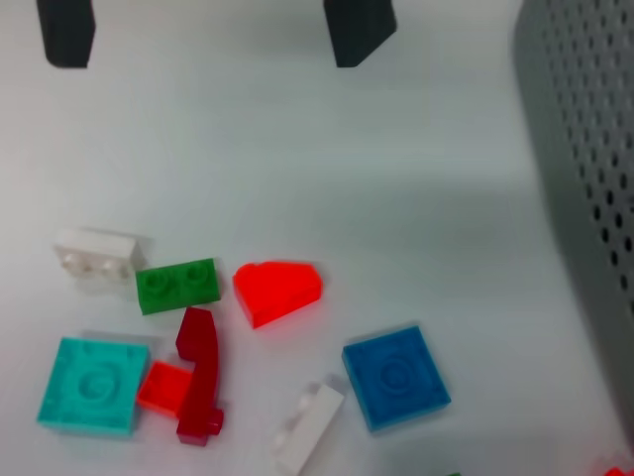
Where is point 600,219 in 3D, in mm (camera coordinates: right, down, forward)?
(106, -8, 230)

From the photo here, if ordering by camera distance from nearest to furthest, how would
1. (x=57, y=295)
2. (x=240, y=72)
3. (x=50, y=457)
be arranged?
(x=50, y=457) → (x=57, y=295) → (x=240, y=72)

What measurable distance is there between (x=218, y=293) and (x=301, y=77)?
0.434 ft

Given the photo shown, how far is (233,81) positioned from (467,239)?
0.141m

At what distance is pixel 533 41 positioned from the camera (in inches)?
11.58

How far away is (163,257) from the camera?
252 mm

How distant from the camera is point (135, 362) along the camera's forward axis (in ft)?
0.719

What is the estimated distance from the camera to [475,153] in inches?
11.54

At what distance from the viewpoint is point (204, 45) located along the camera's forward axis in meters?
0.318

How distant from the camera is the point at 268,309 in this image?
232mm

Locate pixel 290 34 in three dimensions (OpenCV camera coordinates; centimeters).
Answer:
(-1.7, -11.2, 32.7)

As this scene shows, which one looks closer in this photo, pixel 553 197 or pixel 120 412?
pixel 120 412

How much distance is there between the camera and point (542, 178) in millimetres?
282

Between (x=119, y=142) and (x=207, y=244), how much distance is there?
7.0 centimetres

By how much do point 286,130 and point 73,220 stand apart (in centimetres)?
10.5

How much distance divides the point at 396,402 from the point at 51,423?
0.394 feet

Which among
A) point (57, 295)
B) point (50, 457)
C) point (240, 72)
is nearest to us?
point (50, 457)

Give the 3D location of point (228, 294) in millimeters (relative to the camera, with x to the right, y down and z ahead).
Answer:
(-39, 21, 246)

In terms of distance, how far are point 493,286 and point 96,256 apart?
163 millimetres

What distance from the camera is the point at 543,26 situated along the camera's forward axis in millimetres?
283

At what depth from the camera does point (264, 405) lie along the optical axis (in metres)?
0.223

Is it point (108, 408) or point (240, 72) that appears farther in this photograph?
point (240, 72)

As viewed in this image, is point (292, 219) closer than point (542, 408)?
No
